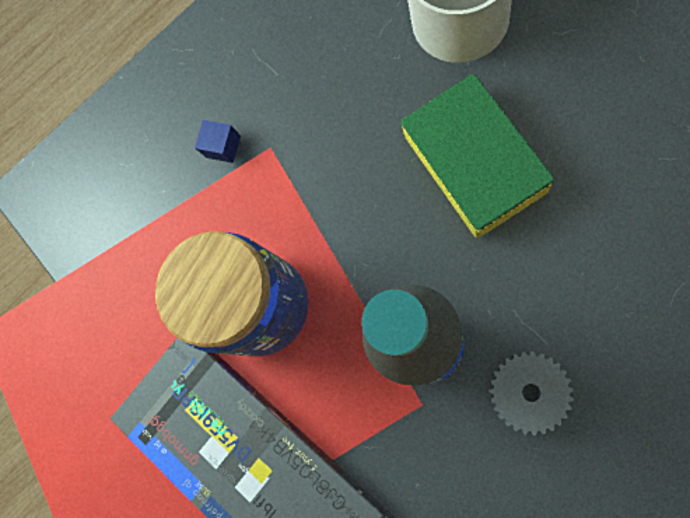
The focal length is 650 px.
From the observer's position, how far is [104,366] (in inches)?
22.55

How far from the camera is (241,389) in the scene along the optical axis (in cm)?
52.3

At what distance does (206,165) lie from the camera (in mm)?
590

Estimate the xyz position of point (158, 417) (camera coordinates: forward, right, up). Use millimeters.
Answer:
(532, -149, -127)

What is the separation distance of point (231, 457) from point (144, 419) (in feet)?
0.26

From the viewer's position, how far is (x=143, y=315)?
1.883 feet

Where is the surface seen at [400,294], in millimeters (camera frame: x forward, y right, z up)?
(302, 26, -17)

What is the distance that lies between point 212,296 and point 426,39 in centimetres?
28.5

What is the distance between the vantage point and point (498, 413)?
50.2cm

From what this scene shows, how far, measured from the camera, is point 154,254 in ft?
1.91

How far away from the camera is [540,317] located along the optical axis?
51.2 centimetres

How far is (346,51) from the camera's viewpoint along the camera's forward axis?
58.4 centimetres
